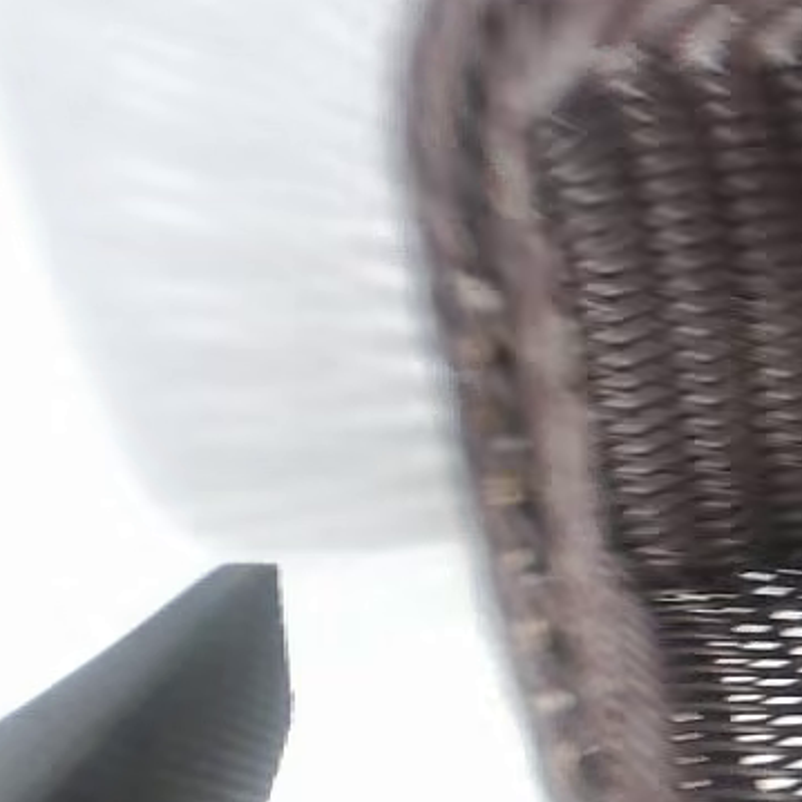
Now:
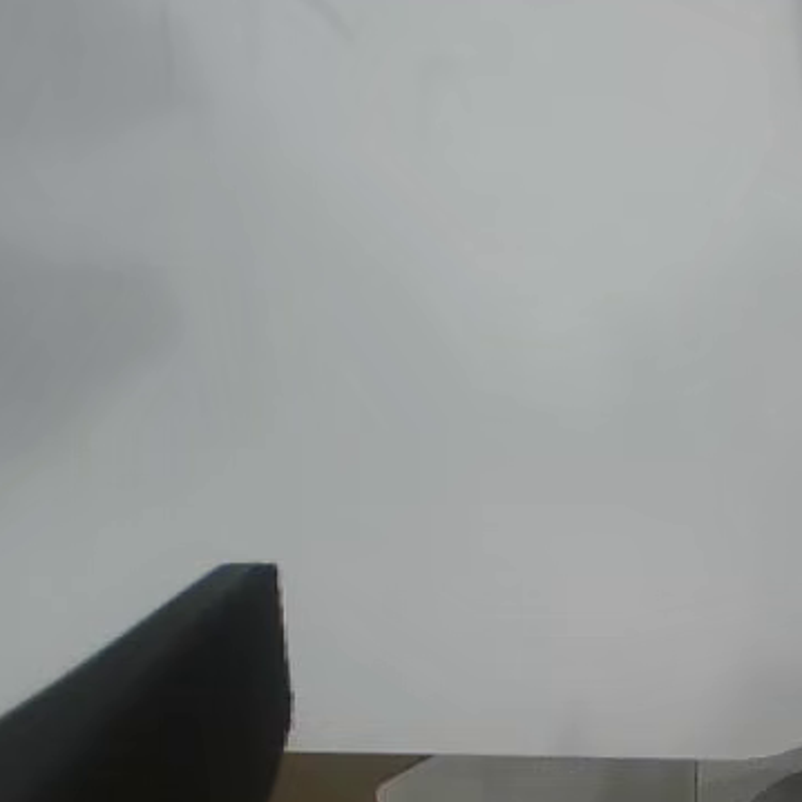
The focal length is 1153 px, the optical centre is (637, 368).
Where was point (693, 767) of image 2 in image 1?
out of view
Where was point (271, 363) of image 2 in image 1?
out of view
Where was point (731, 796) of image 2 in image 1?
out of view
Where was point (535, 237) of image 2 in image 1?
out of view
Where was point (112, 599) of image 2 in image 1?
out of view
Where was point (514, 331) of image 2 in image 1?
out of view
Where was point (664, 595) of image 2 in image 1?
out of view
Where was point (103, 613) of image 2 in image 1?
out of view
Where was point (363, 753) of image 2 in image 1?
out of view
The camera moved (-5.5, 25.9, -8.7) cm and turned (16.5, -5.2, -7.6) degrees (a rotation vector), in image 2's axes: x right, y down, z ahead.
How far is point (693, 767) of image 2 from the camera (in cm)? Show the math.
Same point in image 1: out of view, so can't triangulate
Estimated depth ≈ 32.6 cm
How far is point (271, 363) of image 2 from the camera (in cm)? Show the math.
Same point in image 1: out of view, so can't triangulate
Estimated depth ≈ 33.1 cm
